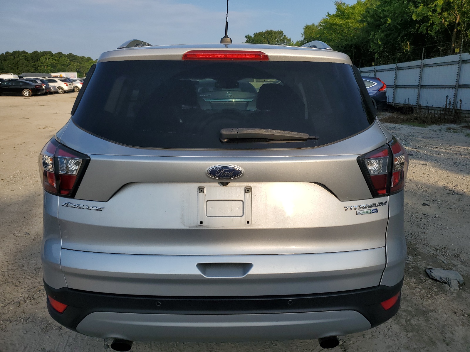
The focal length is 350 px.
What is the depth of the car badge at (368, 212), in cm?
141.8
